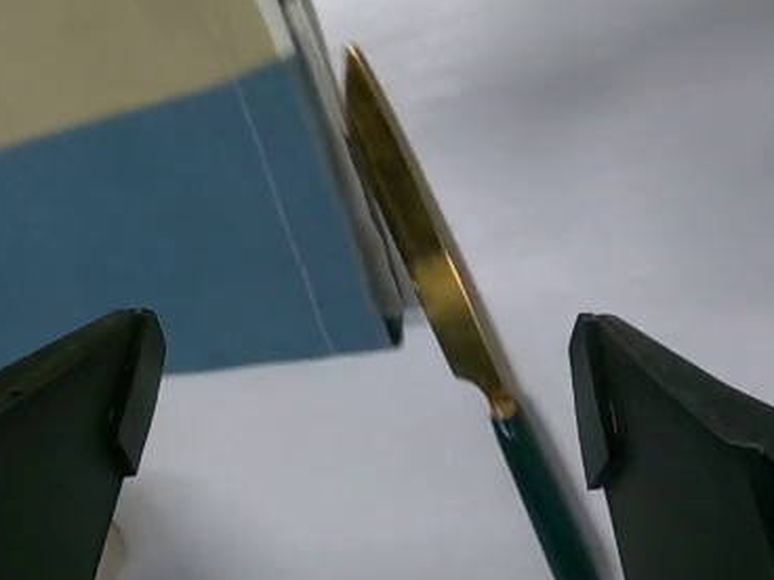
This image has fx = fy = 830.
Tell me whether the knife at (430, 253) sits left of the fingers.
No.
